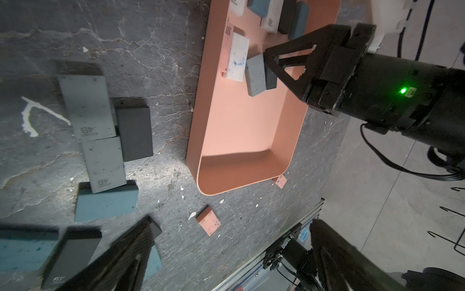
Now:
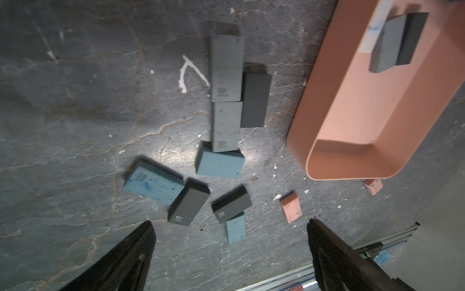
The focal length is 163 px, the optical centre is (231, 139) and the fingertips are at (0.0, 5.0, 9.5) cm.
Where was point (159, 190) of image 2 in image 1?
[15, 256]
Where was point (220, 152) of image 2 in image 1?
[103, 191]
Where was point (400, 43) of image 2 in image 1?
[264, 73]
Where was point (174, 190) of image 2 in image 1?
[41, 250]
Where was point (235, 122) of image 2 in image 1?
[115, 158]
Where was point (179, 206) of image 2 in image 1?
[55, 266]
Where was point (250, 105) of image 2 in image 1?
[129, 138]
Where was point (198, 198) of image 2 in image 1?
[84, 247]
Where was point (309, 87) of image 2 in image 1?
[195, 112]
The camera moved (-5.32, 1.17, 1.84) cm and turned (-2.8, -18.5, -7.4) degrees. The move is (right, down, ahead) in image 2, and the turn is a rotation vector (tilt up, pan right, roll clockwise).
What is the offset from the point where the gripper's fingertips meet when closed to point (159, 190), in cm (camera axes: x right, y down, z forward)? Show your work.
In image 1: (15, 256)
Lens distortion: small
Corrected for the turn = (15, 256) rotated by (2.8, 18.5, 7.4) degrees = (114, 197)
Disparity in x = 114 − 159 = -45 px
Pixels from centre = 114 − 231 = -117 px
Depth = (focal length × move right − pixels from centre × move ahead) ÷ disparity = (163 × (-5.32) − (-117) × 1.84) ÷ (-45) = (-867.16 − (-215.28)) ÷ (-45) = -651.88 ÷ (-45) = 14.5 cm
Right of the camera ≈ -6.5 cm
Down from the camera ≈ 4.2 cm
From the fingertips = (right, down, depth) − fingertips = (-6.5, 4.2, 14.5) − (0.0, 5.0, 9.5) = (-6.5, -0.8, 5.0) cm
Would closing now pinch that exact spot? no
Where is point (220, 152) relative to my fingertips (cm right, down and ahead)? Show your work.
In image 1: (103, 191)
Lens distortion: small
Corrected for the turn = (103, 191) rotated by (2.8, 18.5, 7.4) degrees = (170, 164)
Disparity in x = 170 − 220 = -50 px
Pixels from centre = 170 − 231 = -61 px
Depth = (focal length × move right − pixels from centre × move ahead) ÷ disparity = (163 × (-5.32) − (-61) × 1.84) ÷ (-50) = (-867.16 − (-112.24)) ÷ (-50) = -754.92 ÷ (-50) = 15.1 cm
Right of the camera = (x − centre x) × depth ÷ focal length = (220 − 231) × 15.1 ÷ 163 = -1.0 cm
Down from the camera = (y − centre y) × depth ÷ focal length = (152 − 139) × 15.1 ÷ 163 = 1.2 cm
From the fingertips = (right, down, depth) − fingertips = (-1.0, 1.2, 15.1) − (0.0, 5.0, 9.5) = (-1.0, -3.8, 5.6) cm
Would closing now pinch that exact spot? no
